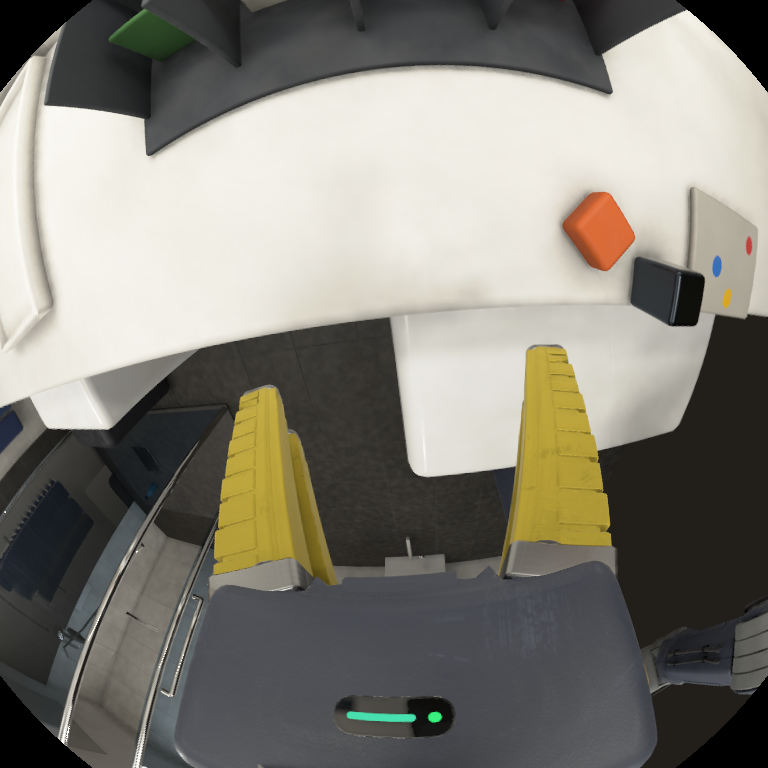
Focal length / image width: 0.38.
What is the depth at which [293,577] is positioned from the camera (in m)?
0.052

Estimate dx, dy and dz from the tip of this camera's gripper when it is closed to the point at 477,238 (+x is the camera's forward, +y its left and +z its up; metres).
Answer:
(0.047, -0.060, 0.118)

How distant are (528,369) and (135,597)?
4.185 metres

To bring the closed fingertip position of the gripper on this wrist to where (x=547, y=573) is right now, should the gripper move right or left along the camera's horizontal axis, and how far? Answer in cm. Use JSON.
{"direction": "right", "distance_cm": 2.1}

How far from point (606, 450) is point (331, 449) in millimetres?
1810

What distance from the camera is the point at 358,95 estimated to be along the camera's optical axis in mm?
137

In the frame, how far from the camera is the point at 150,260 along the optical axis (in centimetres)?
20.2

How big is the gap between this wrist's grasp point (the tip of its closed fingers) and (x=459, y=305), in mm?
117

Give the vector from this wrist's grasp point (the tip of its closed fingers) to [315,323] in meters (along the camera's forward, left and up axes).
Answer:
(0.092, 0.068, 0.060)

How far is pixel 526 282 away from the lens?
0.207 m

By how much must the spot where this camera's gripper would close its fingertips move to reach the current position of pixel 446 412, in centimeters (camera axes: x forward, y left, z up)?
(22.7, -7.2, -2.9)

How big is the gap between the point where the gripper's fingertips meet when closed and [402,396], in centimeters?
23.6

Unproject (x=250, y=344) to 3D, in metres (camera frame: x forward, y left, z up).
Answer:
(1.266, 0.631, 0.187)

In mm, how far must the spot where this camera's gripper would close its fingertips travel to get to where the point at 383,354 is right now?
1131

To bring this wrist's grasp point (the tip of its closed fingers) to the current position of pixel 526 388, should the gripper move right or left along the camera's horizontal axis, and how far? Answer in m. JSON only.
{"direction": "right", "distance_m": 0.043}

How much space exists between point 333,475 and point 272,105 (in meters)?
1.749

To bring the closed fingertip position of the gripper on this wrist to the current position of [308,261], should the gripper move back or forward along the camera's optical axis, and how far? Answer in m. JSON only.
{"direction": "forward", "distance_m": 0.062}

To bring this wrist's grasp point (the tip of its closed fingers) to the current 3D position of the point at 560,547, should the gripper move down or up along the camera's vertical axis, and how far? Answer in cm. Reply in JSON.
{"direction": "down", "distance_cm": 2.5}

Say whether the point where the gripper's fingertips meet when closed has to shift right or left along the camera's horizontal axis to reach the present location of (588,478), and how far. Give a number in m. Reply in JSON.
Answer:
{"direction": "right", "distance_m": 0.042}

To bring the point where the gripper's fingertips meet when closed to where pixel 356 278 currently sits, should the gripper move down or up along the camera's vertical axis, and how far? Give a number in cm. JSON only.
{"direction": "up", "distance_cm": 9.0}
